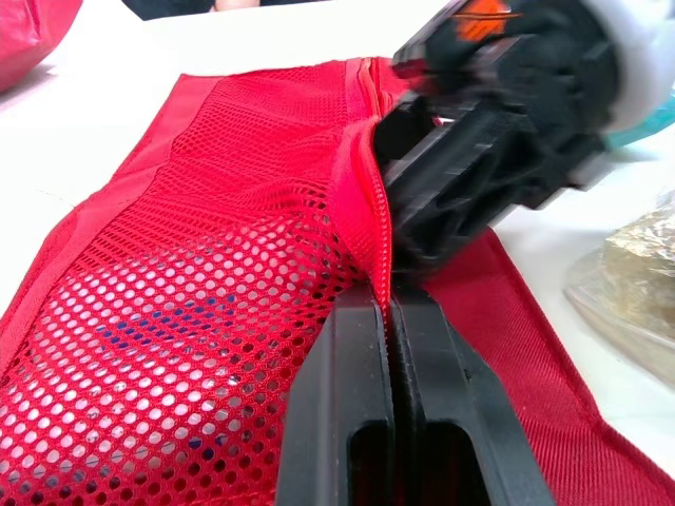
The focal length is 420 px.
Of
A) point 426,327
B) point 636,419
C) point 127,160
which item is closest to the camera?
point 426,327

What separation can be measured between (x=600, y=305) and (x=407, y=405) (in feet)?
0.30

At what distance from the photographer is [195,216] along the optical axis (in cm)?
14.3

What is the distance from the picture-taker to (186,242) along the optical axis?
0.424ft

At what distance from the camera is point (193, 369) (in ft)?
0.31

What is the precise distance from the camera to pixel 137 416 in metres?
0.09

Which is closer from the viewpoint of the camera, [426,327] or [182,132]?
[426,327]

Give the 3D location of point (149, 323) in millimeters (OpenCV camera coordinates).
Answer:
(-50, 18, 108)

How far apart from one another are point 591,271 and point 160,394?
12.9 centimetres

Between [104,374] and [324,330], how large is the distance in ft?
0.20

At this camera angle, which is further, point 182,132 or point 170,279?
point 182,132

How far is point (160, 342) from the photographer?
10.3cm

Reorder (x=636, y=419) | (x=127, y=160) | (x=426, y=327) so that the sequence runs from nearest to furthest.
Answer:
(x=426, y=327) < (x=636, y=419) < (x=127, y=160)

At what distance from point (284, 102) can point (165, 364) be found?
0.18 meters

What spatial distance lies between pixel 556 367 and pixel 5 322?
15.6 centimetres

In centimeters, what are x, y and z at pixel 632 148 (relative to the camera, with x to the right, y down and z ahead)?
(13.0, -4.6, 18.2)

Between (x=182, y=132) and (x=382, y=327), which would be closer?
(x=382, y=327)

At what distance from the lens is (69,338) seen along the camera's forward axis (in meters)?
0.11

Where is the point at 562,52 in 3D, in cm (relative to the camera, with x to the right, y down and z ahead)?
(5.5, -4.9, 10.1)

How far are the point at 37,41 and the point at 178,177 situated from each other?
0.28 m

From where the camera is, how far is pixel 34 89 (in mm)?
315

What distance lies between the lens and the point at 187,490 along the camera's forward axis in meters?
0.08

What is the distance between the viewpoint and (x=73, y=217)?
0.546 ft
